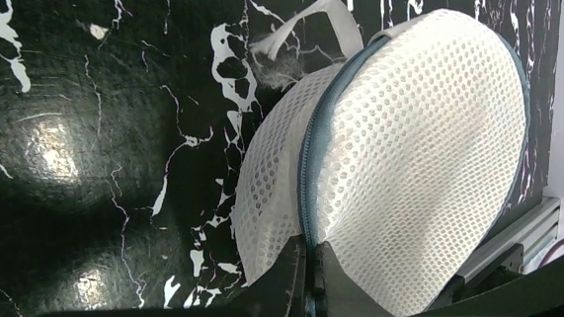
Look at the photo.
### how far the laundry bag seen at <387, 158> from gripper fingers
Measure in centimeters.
4.8 centimeters

